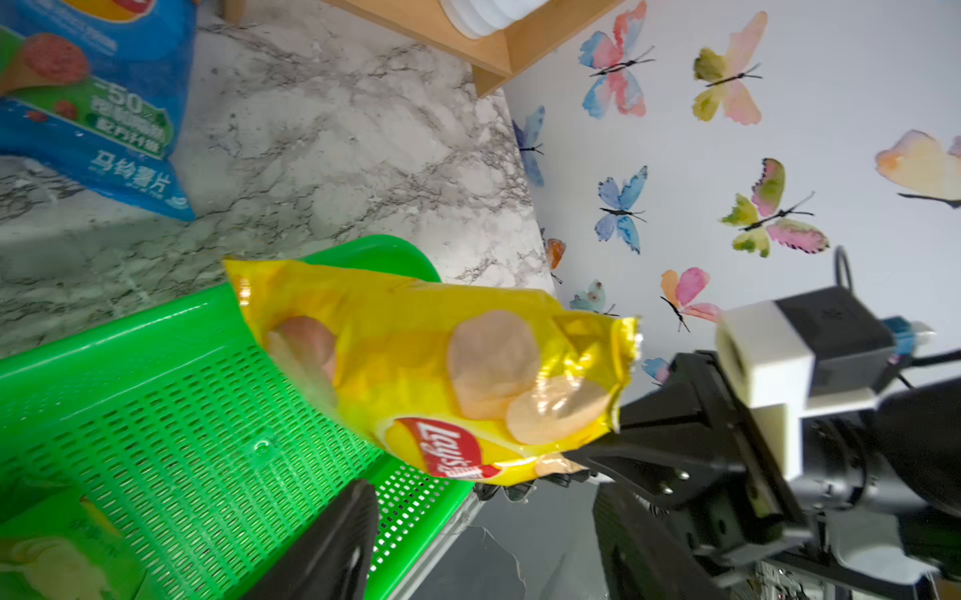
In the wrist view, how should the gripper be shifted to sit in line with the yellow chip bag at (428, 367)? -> Left: 2.1 cm; up: 1.1 cm.
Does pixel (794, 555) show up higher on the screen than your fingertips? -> No.
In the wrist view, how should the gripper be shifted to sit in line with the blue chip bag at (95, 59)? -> Left: 23.9 cm; up: 12.1 cm.
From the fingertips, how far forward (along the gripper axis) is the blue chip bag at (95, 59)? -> Around 18.7 cm.
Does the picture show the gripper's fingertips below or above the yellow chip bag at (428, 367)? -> Below.
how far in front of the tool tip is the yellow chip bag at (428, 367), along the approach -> Around 4.1 cm.
